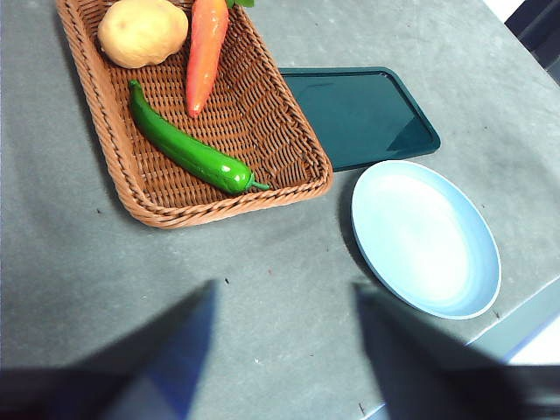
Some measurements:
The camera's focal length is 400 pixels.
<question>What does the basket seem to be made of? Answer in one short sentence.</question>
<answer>It seems to be made of woven brown wicker.</answer>
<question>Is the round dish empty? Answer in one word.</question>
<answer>Yes</answer>
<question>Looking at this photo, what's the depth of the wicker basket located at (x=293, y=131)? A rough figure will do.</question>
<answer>~397 millimetres</answer>
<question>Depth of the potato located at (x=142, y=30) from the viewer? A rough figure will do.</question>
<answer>~383 millimetres</answer>
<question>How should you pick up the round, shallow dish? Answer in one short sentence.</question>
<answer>Grip it gently by its rim and keep it level as you lift it.</answer>
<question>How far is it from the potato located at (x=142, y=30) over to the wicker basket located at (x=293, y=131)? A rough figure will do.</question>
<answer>~174 millimetres</answer>
